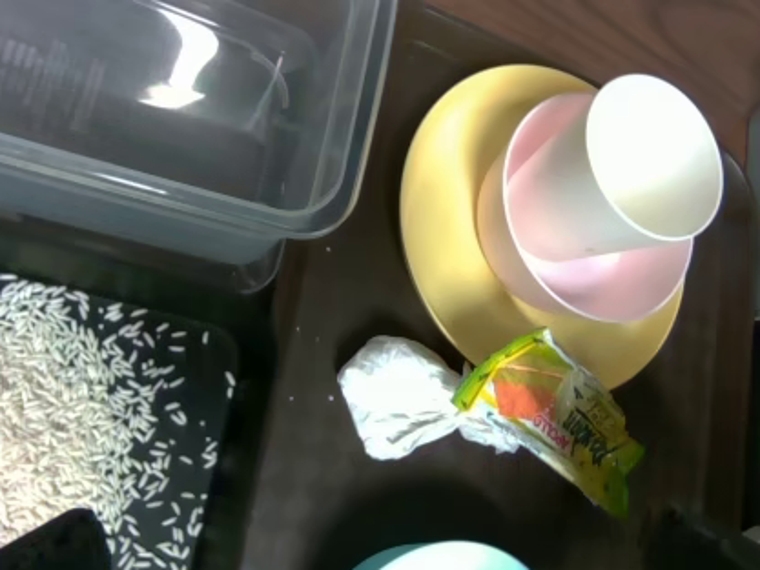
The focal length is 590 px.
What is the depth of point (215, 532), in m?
0.257
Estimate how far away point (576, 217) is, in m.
0.261
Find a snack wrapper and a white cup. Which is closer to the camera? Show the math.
Snack wrapper: at (531, 401), depth ≈ 28.3 cm
White cup: at (615, 192), depth ≈ 25.6 cm
Compare the depths: 25.6 < 28.3
Answer: white cup
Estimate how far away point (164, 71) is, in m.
0.272
